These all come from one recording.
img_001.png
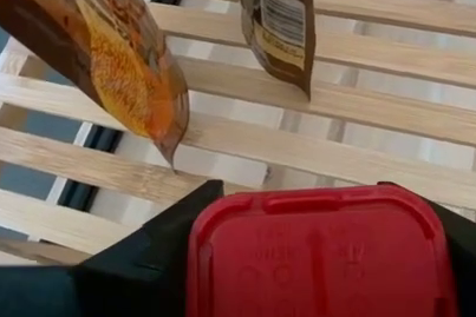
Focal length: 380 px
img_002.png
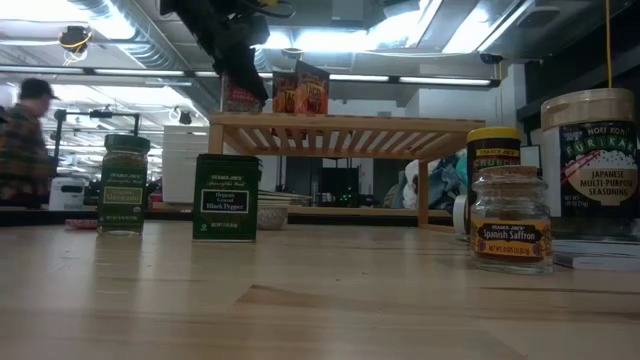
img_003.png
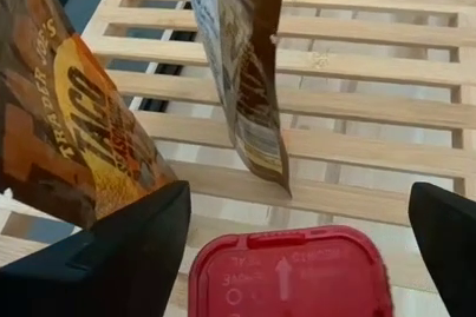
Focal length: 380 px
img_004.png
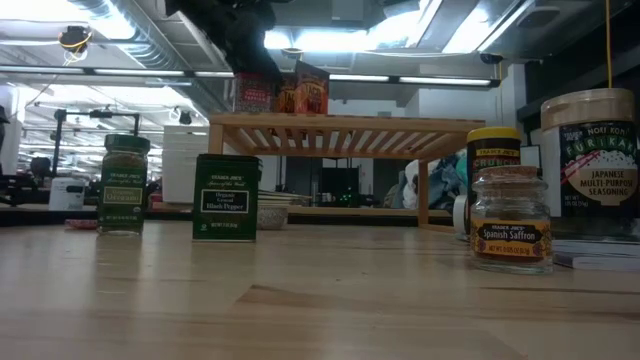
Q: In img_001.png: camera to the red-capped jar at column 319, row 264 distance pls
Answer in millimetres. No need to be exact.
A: 68
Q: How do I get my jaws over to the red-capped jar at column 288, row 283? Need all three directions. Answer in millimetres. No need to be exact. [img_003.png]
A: left 3, down 4, back 28
